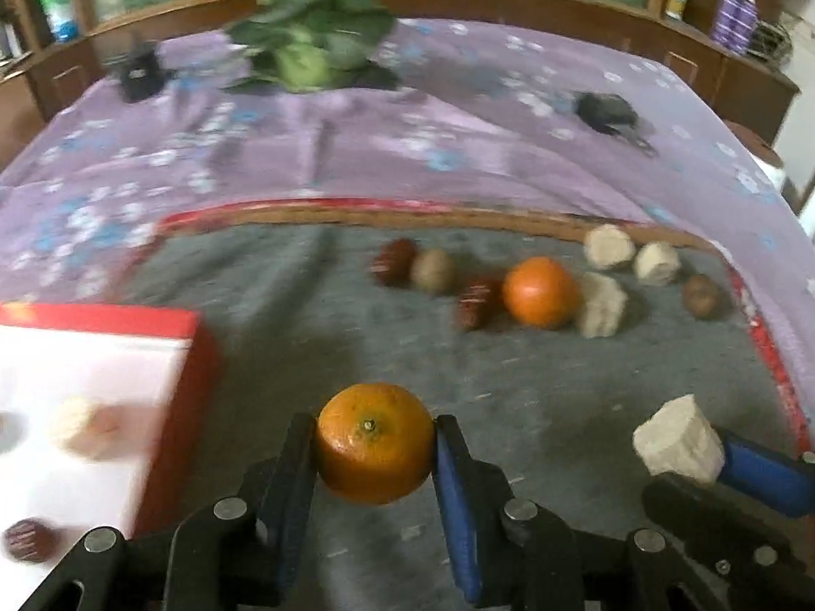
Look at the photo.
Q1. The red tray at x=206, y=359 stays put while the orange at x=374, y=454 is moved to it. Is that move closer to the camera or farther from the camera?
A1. Farther

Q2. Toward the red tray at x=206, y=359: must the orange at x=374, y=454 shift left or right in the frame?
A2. Left

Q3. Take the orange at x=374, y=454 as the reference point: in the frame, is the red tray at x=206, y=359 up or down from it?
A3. Up

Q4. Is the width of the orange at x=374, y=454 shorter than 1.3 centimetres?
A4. Nope

